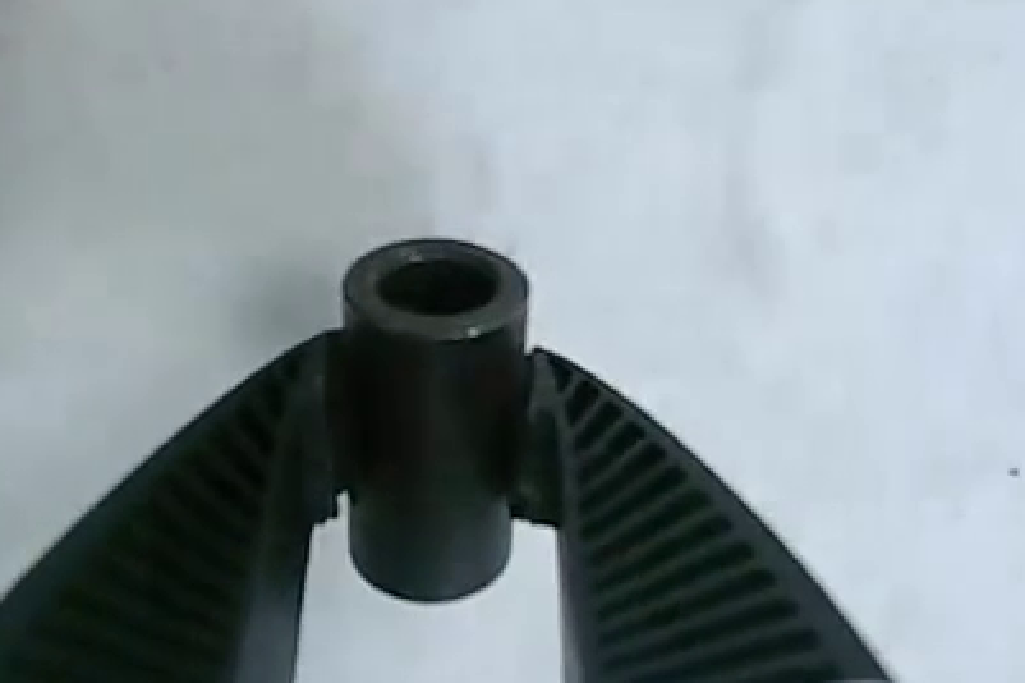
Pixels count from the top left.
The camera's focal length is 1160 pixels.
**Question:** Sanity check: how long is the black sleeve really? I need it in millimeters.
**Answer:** 40

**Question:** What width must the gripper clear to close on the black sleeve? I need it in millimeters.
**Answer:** 21

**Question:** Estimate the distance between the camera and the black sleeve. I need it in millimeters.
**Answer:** 121

